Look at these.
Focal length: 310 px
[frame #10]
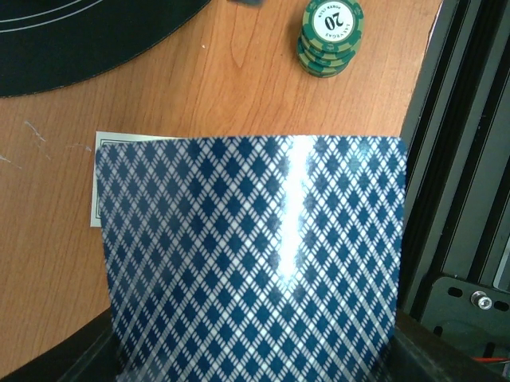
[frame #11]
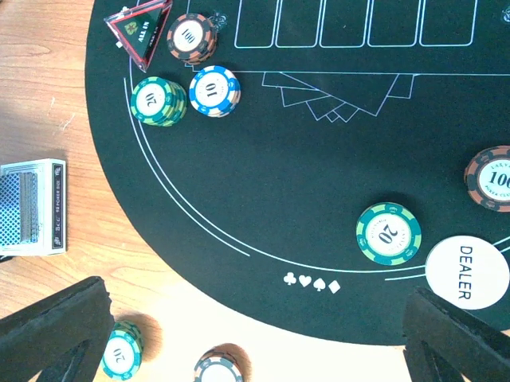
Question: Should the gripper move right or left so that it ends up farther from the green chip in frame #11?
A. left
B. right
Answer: A

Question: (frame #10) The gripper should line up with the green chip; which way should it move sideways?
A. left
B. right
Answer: B

